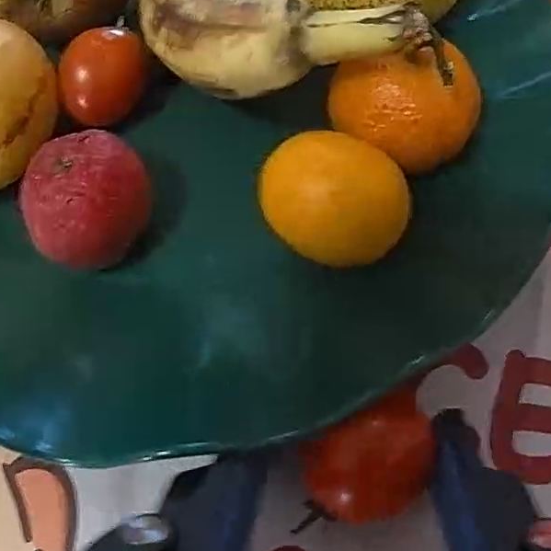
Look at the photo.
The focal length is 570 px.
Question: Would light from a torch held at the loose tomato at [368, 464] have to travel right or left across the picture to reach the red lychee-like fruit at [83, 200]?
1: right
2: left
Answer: 2

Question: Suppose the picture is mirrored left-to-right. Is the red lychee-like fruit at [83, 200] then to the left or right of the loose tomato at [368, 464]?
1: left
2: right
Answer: 2

